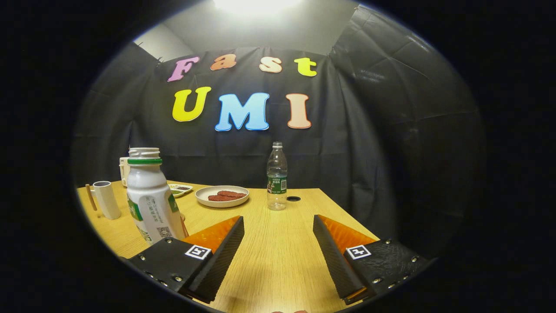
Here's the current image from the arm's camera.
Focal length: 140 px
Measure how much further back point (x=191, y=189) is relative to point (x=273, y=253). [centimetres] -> About 36.6 cm.
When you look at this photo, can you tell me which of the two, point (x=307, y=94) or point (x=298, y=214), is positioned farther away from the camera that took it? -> Point (x=307, y=94).
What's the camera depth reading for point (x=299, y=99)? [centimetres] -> About 90.7 cm.
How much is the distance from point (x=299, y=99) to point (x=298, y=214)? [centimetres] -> About 86.2 cm.
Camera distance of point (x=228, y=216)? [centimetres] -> About 33.6 cm.
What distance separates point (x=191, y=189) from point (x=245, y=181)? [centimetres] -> About 36.0 cm.
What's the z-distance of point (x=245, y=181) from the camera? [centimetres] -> About 86.1 cm.
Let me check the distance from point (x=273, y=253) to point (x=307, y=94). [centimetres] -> About 105.3 cm.
